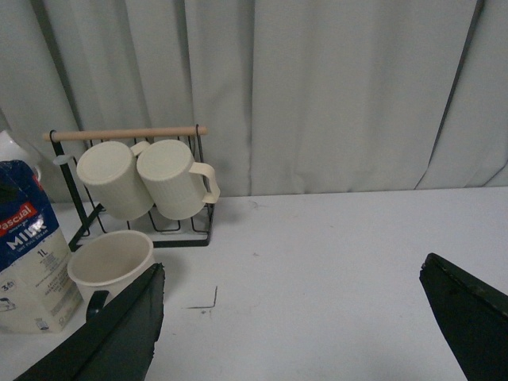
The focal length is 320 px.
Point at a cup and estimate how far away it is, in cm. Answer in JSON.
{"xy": [111, 262], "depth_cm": 41.4}
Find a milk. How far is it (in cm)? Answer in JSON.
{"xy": [28, 250], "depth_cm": 33.1}
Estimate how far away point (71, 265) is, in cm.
35.3
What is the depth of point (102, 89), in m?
0.48
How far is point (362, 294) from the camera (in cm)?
41.6
